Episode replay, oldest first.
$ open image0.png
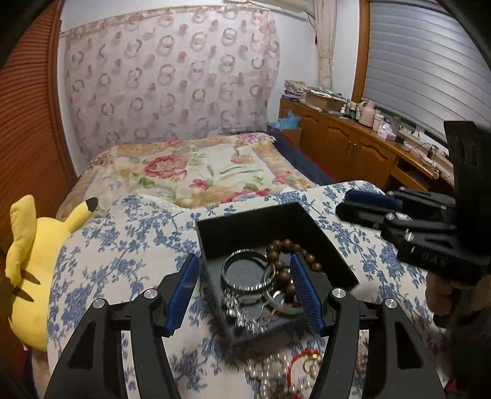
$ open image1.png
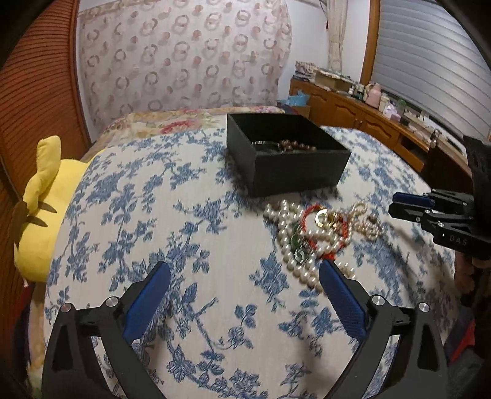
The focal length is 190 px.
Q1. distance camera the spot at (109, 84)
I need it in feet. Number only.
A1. 4.1

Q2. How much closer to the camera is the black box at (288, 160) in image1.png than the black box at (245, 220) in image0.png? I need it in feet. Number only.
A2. 0.1

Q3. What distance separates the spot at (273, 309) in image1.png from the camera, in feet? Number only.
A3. 0.4

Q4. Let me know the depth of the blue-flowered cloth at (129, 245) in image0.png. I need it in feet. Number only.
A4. 0.7

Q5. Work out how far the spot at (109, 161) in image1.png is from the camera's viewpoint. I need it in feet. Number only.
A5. 0.8

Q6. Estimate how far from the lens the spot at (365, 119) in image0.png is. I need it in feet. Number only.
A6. 4.1

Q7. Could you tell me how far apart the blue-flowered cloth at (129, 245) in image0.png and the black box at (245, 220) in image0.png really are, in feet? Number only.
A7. 0.6

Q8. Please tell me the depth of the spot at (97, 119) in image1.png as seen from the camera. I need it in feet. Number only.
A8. 4.7

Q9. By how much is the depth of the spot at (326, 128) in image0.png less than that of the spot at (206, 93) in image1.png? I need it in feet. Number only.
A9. 0.9

